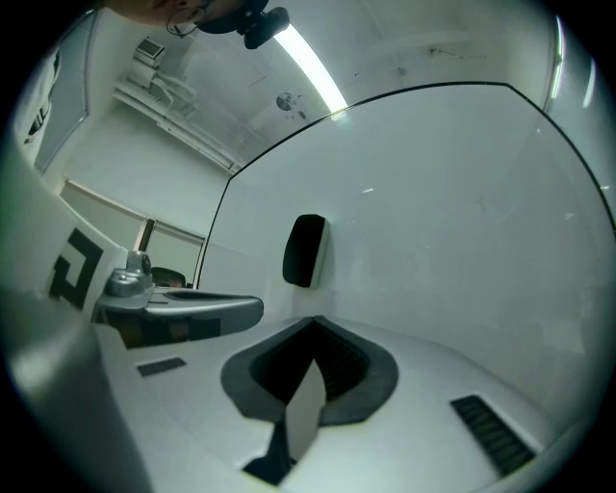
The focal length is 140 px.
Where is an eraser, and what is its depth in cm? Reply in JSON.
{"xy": [306, 250], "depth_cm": 21.5}
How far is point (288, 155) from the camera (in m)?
0.397
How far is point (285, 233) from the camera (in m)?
0.294
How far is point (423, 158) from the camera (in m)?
0.180
